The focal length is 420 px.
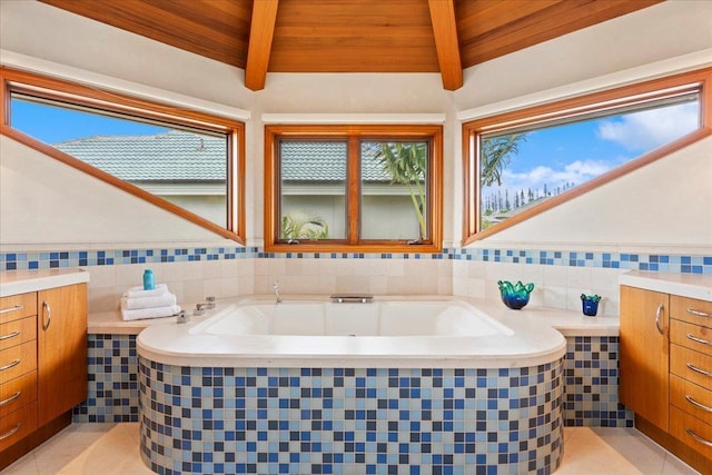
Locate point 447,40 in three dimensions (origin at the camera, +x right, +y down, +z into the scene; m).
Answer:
(0.64, -1.38, 2.91)

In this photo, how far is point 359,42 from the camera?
310 centimetres

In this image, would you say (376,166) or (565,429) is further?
(376,166)

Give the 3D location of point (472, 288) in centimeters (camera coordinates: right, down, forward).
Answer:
(89, 39, 317)

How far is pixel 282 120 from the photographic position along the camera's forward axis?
3211 millimetres

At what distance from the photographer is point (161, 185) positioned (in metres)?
2.98

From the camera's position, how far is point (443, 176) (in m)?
3.29

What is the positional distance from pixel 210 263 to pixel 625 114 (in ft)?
9.75

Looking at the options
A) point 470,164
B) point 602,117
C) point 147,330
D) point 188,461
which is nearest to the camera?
point 188,461

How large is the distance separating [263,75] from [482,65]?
165 centimetres

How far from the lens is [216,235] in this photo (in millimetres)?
3131

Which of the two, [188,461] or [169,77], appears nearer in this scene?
[188,461]

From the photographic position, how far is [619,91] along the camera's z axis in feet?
8.34

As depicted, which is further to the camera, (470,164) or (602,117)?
(470,164)

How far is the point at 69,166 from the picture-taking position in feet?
8.19

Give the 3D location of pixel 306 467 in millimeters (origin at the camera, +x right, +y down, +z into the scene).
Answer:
(-203, 943, 1703)

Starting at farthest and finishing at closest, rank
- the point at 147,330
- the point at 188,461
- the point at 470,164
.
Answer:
the point at 470,164 → the point at 147,330 → the point at 188,461

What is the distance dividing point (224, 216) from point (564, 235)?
2.48 metres

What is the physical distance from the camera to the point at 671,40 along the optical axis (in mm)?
2334

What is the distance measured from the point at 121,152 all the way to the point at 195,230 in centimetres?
70

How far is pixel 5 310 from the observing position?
5.84 ft

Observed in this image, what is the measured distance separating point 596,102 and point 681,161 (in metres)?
0.61

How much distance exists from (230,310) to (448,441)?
1596mm
